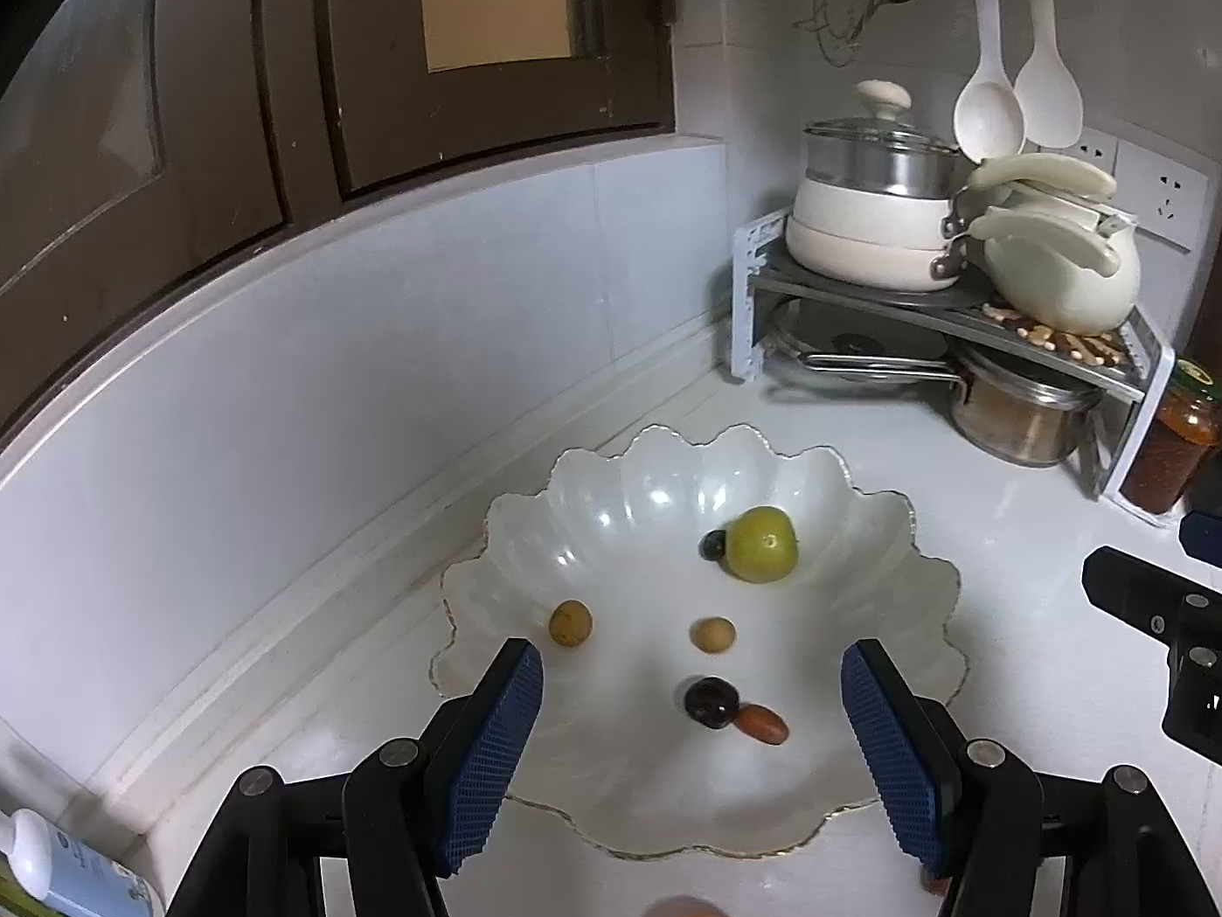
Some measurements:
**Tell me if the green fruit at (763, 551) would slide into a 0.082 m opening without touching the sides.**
yes

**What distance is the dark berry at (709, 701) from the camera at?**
It's 26.6 cm away.

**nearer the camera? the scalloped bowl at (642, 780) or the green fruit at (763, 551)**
The scalloped bowl sits closer.

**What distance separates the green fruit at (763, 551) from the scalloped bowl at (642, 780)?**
It comes to 15.3 cm.

